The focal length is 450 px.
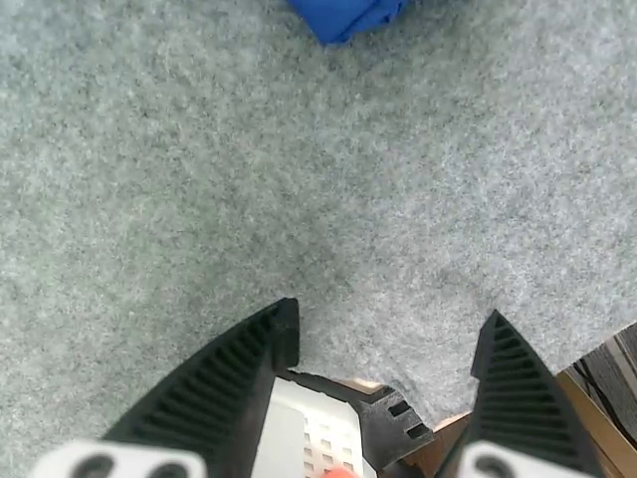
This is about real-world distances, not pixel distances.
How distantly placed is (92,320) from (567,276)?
0.215 metres

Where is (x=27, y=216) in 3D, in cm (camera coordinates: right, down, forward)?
(-12.8, -1.0, 19.1)

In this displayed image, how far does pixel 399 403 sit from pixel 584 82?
0.162m

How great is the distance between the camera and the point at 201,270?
19.8 centimetres

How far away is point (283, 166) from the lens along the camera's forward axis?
0.604 ft

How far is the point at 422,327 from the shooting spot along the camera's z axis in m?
0.207

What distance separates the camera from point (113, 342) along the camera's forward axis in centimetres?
20.9

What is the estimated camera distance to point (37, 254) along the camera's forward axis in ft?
0.645

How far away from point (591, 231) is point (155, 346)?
7.93 inches

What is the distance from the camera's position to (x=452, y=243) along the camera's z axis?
195 mm

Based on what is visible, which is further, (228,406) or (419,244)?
(419,244)

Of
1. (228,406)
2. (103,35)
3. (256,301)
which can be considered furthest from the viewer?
(256,301)

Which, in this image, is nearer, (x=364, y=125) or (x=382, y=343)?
(x=364, y=125)

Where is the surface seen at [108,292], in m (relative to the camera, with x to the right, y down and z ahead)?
(-0.098, 0.024, 0.202)

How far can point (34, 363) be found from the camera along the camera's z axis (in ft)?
0.702

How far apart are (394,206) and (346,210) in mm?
20

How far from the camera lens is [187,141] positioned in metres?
0.181

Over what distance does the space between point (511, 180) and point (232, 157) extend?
115 mm

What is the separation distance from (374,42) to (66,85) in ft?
0.395

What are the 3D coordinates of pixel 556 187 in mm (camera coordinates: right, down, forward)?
(96, -22, 187)

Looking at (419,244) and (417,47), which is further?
(419,244)

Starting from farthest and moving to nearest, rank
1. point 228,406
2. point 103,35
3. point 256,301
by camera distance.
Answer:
point 256,301, point 103,35, point 228,406

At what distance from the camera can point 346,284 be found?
0.658ft
